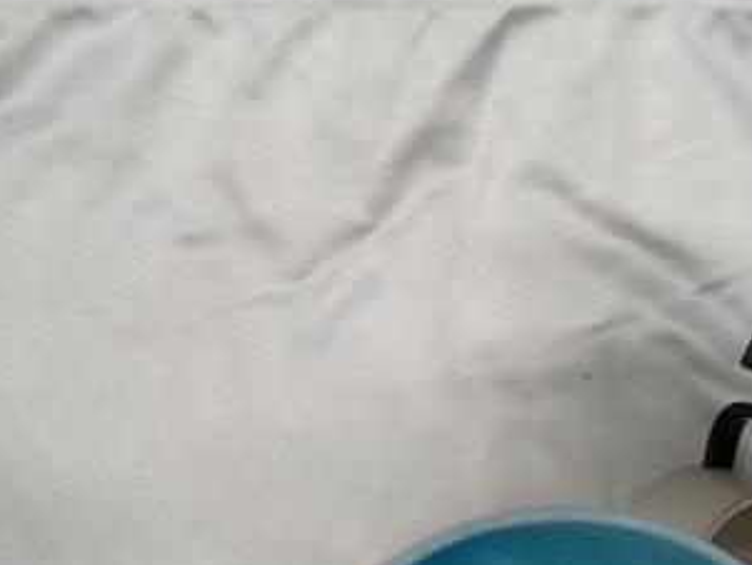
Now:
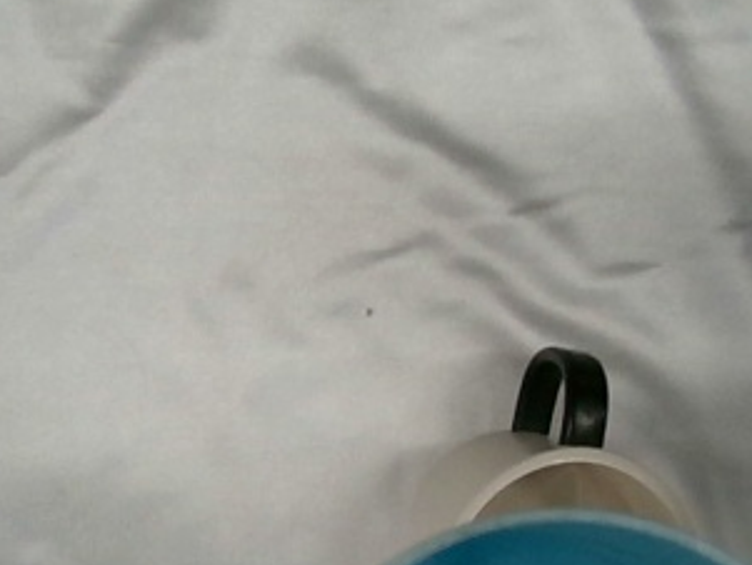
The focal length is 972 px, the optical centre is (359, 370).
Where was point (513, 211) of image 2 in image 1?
[697, 290]
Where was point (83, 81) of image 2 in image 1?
[363, 201]
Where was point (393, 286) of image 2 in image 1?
[605, 354]
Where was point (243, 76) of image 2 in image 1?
[486, 192]
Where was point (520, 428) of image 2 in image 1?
[710, 466]
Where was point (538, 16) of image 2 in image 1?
[714, 134]
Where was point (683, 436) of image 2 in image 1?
out of view
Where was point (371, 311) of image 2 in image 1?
[588, 374]
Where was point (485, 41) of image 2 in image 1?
[673, 156]
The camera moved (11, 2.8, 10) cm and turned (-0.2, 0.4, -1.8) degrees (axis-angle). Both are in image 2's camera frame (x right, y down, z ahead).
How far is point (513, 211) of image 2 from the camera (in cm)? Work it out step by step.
Same point in image 1: (697, 290)
Lens distortion: small
Without the rotation = (697, 290) rotated by (0.2, -0.4, 1.8) degrees = (692, 297)
Parallax in x = 692 − 513 = 179 px
Pixels from centre = 692 − 359 = 333 px
Depth = (focal length × move right − pixels from centre × move ahead) / parallax = (972 × 11 − 333 × 10) / 179 = (10692 − 3330) / 179 = 7362 / 179 = 41.1 cm
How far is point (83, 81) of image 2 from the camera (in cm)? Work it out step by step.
Same point in image 1: (363, 201)
Lens distortion: small
Without the rotation = (363, 201) rotated by (0.2, -0.4, 1.8) degrees = (362, 198)
Parallax in x = 362 − 83 = 279 px
Pixels from centre = 362 − 359 = 3 px
Depth = (focal length × move right − pixels from centre × move ahead) / parallax = (972 × 11 − 3 × 10) / 279 = (10692 − 30) / 279 = 10662 / 279 = 38.2 cm
